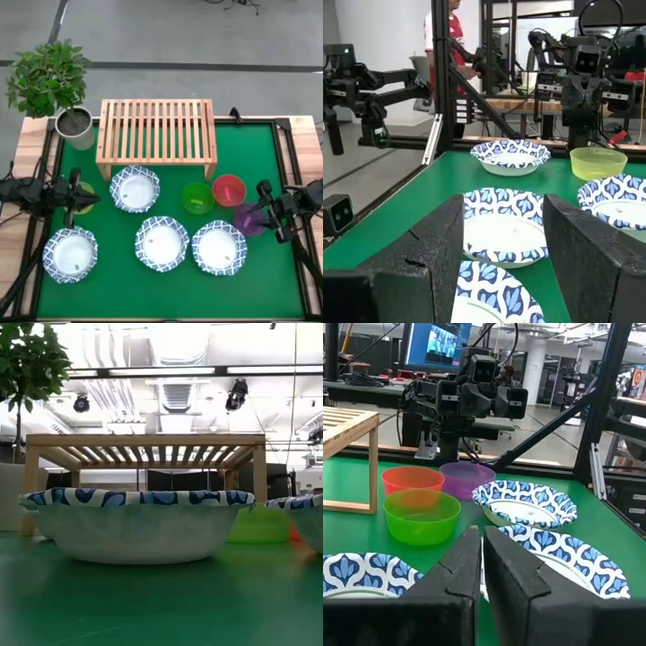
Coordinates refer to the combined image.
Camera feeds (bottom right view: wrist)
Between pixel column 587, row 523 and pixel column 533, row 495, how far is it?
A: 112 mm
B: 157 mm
A
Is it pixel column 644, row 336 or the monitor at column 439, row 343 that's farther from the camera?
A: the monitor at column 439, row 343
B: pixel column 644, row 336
B
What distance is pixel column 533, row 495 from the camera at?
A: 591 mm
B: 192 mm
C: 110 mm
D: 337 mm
A
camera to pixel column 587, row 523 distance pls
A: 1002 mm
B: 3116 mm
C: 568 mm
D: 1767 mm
C
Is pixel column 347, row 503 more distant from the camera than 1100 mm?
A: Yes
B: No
B
